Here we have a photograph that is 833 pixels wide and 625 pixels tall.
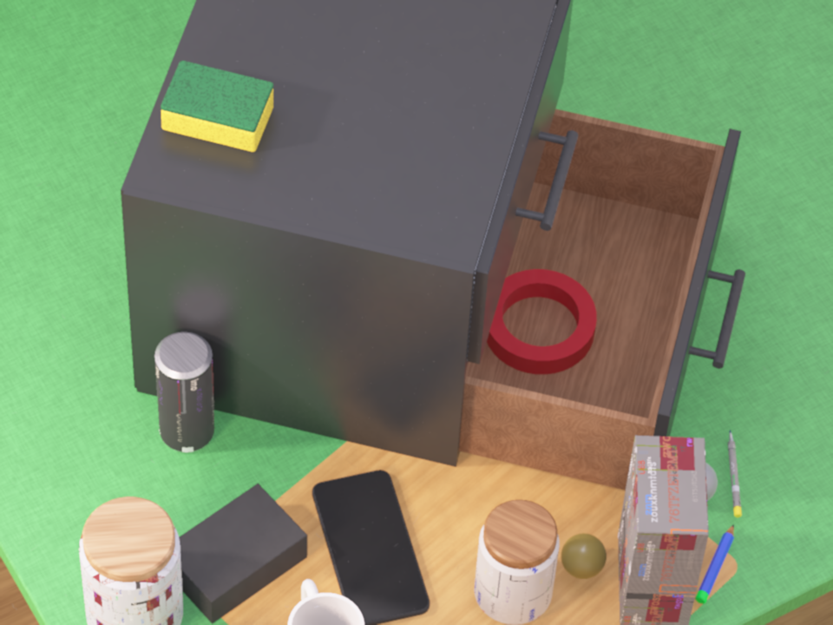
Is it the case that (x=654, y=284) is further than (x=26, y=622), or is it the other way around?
(x=26, y=622)

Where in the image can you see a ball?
[583, 555]

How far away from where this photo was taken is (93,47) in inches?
126.26

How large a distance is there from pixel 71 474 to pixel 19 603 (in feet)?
2.830

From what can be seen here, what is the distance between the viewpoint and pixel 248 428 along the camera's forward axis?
9.639 feet

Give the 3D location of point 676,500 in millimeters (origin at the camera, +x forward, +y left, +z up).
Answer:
(2704, -231, -167)

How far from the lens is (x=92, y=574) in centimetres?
269.6

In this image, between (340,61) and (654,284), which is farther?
(654,284)

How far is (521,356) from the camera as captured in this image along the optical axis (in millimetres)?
2955

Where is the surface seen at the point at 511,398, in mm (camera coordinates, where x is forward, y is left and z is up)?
(2828, -88, -80)

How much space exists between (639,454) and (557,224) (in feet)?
1.362

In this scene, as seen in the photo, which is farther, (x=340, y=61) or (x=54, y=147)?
(x=54, y=147)

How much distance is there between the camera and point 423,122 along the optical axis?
2.759m

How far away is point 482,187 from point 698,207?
16.65 inches

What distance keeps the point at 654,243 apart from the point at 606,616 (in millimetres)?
431

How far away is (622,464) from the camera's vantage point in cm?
286.9

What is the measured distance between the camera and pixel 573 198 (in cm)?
310.0

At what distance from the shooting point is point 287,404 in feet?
9.535

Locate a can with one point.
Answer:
[185, 391]
